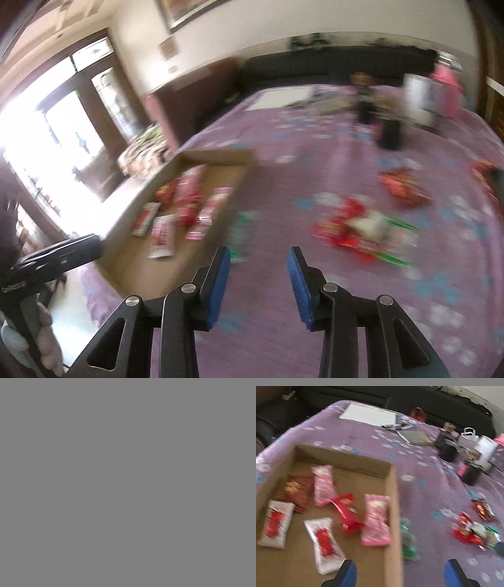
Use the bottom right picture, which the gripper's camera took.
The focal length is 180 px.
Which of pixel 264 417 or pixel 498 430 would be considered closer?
pixel 264 417

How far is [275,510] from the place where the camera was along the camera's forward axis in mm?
232

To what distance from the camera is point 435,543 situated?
282mm

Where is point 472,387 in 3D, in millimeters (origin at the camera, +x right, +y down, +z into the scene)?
(851, -1019, 1454)

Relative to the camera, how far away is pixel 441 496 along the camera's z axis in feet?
1.263

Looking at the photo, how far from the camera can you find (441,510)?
350 mm

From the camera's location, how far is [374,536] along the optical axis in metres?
0.249

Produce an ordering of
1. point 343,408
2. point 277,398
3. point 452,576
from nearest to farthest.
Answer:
point 452,576
point 343,408
point 277,398

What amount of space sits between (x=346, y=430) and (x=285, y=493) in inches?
12.01

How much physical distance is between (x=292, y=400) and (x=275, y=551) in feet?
4.962

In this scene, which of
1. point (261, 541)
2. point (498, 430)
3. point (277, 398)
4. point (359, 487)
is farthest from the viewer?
point (498, 430)

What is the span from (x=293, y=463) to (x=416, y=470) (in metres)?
0.278

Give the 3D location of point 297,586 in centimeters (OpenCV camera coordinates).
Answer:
(-10.0, 11.1, 17.5)

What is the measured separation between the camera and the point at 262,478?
0.281m

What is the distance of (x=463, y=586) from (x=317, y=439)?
1.438 ft

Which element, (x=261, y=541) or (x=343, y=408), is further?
(x=343, y=408)

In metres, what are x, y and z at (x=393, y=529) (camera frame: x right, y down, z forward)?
(0.019, 0.059, 0.250)

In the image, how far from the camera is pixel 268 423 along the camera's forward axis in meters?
1.043

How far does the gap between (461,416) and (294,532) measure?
5.445ft

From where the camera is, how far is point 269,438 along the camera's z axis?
1.100 metres

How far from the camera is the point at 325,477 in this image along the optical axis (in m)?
0.306

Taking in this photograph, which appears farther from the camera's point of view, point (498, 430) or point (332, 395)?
point (498, 430)

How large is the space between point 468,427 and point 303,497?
5.376 feet
